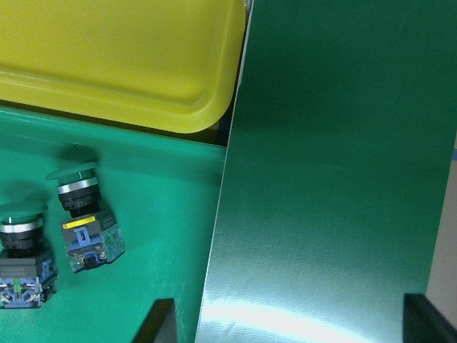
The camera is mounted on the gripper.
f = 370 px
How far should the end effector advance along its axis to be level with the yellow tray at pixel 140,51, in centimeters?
The yellow tray at pixel 140,51: 16.0 cm.

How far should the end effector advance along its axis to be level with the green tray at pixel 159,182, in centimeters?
The green tray at pixel 159,182: 15.3 cm.

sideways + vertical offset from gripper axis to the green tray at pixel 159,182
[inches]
Move 3.7 in to the left and 1.2 in up.

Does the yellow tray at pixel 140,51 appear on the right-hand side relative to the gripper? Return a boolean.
false

